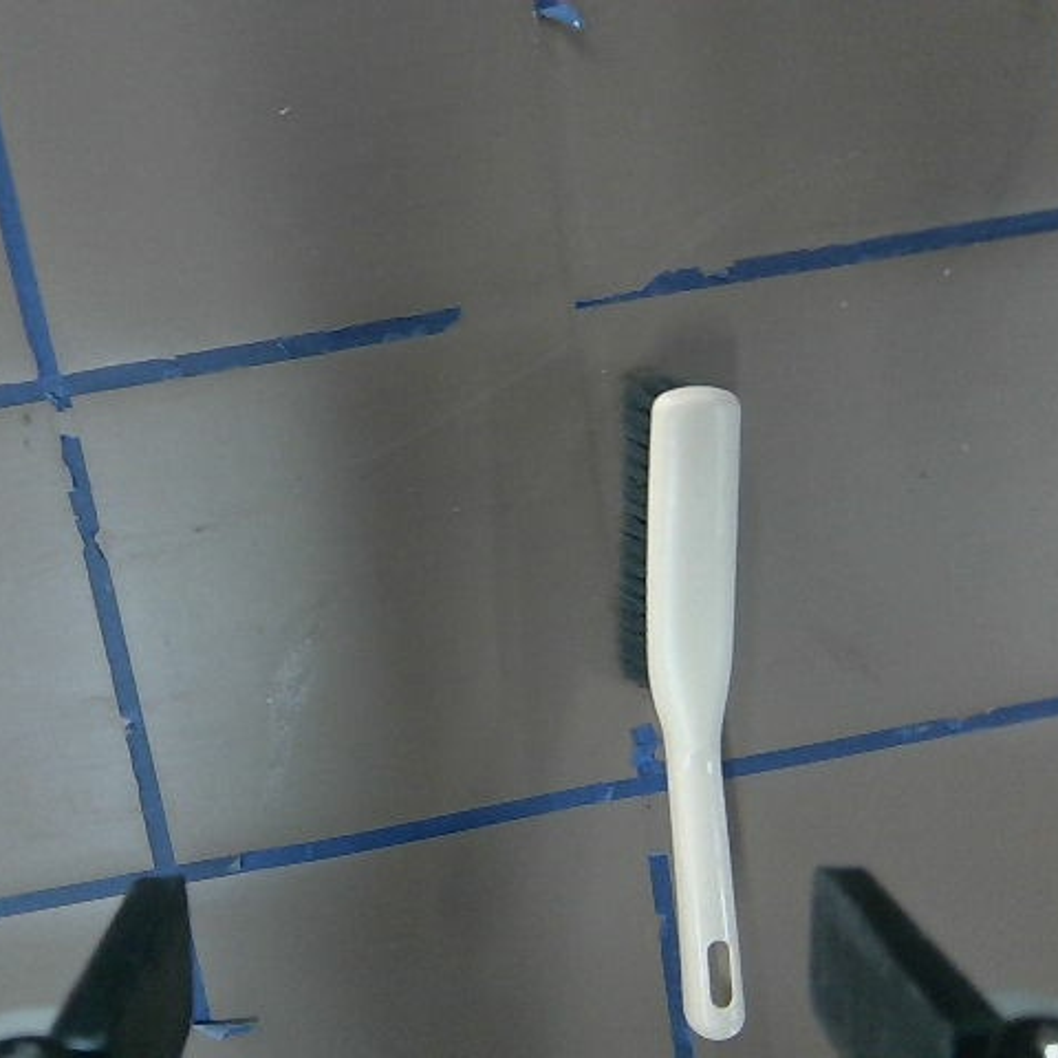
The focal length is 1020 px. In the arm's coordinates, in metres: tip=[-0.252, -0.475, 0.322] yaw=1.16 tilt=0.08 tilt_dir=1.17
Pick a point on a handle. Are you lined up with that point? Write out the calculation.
Handle: at (713, 1001)
Spot straight below the gripper: (388, 579)
Gap right in the picture ≈ 0.129 m
Gap up in the picture ≈ -0.173 m
Picture right, in the arm's axes = (cos(yaw), sin(yaw)) = (cos(1.16), sin(1.16)) = (0.399, 0.917)
Picture up, in the arm's axes = (-sin(yaw), cos(yaw)) = (-0.917, 0.399)
Move = gap right × picture right + gap up × picture up = 0.129 × (0.399, 0.917) + (-0.173) × (-0.917, 0.399) = (0.210, 0.049) m
New position = tip + move = (-0.252, -0.475) + (0.210, 0.049) = (-0.042, -0.426) m
Length of the move = √(0.210² + 0.049²) = 0.216 m
Lined up (within 0.02 m)? 0.216 ≥ 0.02, so no
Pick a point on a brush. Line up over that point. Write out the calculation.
Brush: at (679, 428)
Spot straight below the gripper: (388, 579)
Gap right in the picture ≈ 0.121 m
Gap up in the picture ≈ 0.068 m
Picture right, in the arm's axes = (cos(yaw), sin(yaw)) = (cos(1.16), sin(1.16)) = (0.399, 0.917)
Picture up, in the arm's axes = (-sin(yaw), cos(yaw)) = (-0.917, 0.399)
Move = gap right × picture right + gap up × picture up = 0.121 × (0.399, 0.917) + 0.068 × (-0.917, 0.399) = (-0.014, 0.138) m
New position = tip + move = (-0.252, -0.475) + (-0.014, 0.138) = (-0.266, -0.337) m
Length of the move = √((-0.014)² + 0.138²) = 0.139 m
Lined up to begin with (within 0.02 m)? 0.139 ≥ 0.02, so no
